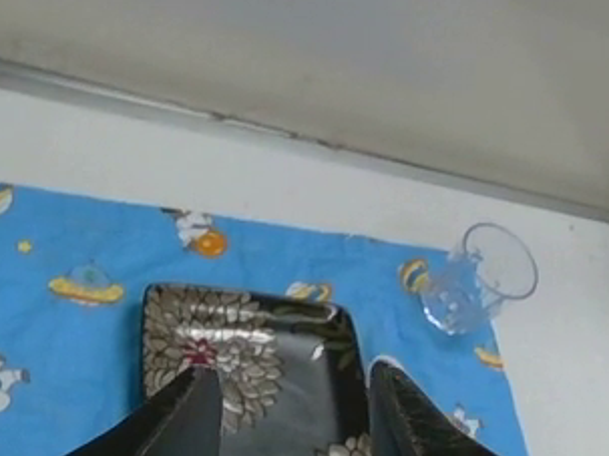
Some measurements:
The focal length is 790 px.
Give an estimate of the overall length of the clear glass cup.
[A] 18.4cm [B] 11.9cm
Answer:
B
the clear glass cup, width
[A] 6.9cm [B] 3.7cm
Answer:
A
